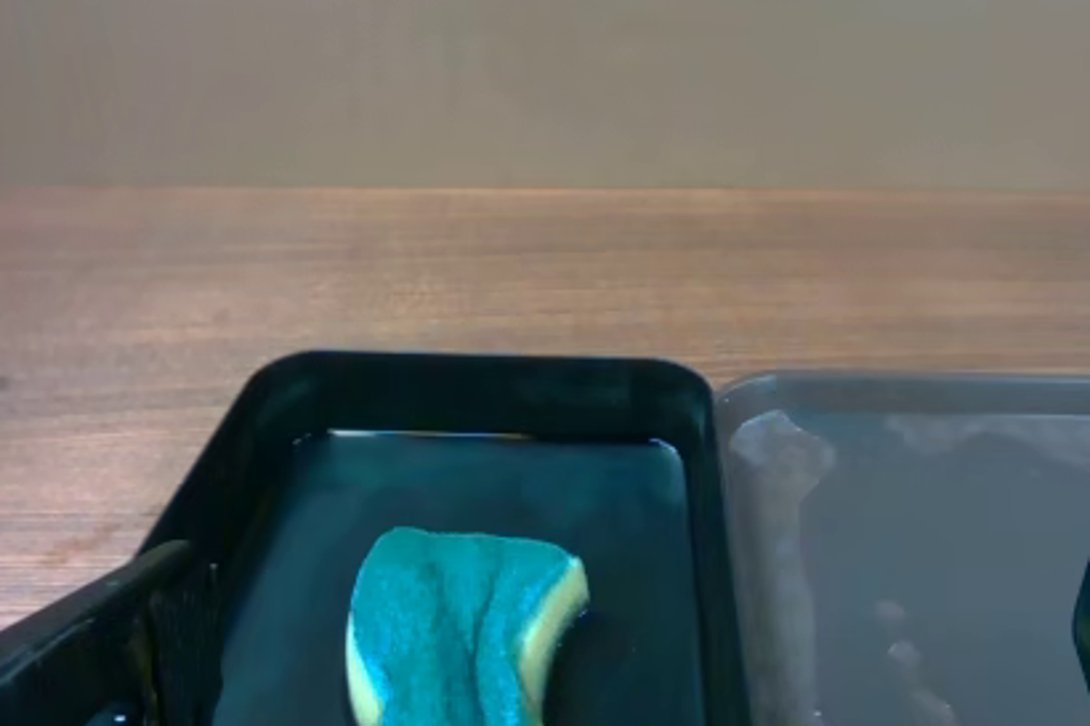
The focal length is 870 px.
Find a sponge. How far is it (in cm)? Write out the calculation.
Location: (469, 599)
Opposite edges: (345, 639), (552, 658)
Size in pixels = √((552 - 345)² + (658 - 639)²) = 208 px
Actual size ≈ 6.0 cm
Depth = focal length × actual size / size in pixels = 870 × 6.0 / 208 = 25.1 cm
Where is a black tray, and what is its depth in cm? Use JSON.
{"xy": [551, 450], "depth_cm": 36.7}
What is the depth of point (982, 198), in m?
0.636
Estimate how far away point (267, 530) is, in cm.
32.0
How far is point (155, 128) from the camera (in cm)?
56.9
